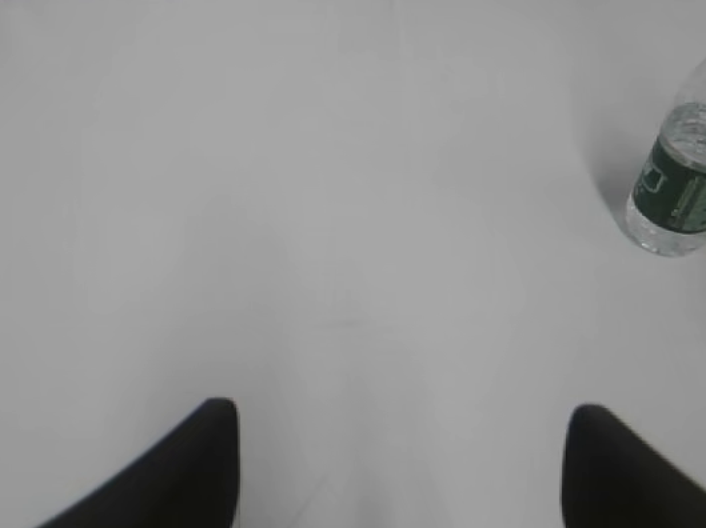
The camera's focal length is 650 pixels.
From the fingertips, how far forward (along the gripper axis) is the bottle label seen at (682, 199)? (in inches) 11.3 inches.
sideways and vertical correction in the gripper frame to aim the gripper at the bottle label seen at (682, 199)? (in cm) Right 17.0 centimeters / down 3.8 centimeters.
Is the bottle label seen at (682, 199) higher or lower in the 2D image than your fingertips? Higher.
